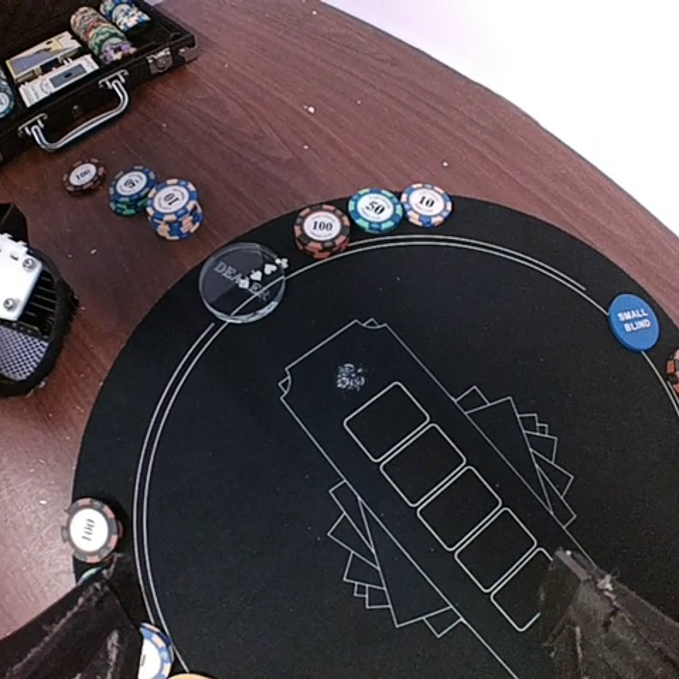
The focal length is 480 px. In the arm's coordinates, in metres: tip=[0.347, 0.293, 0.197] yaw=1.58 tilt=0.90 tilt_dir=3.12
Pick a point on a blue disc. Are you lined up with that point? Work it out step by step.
Blue disc: at (631, 317)
Going straight down, the gripper lands at: (331, 577)
Error right in the image: about 0.237 m
Error up in the image: about 0.170 m
Image right, in the arm's axes = (cos(yaw), sin(yaw)) = (cos(1.58), sin(1.58)) = (-0.009, 1.000)
Image up, in the arm's axes = (-sin(yaw), cos(yaw)) = (-1.000, -0.009)
Move = error right * image right + error up * image up = 0.237 * (-0.009, 1.000) + 0.170 * (-1.000, -0.009) = (-0.172, 0.235) m
Target = tip + move = (0.347, 0.293) + (-0.172, 0.235) = (0.175, 0.528) m
Length of the move = sqrt((-0.172)^2 + 0.235^2) = 0.291 m
Lined up (within 0.02 m)? 0.291 >= 0.02, so no
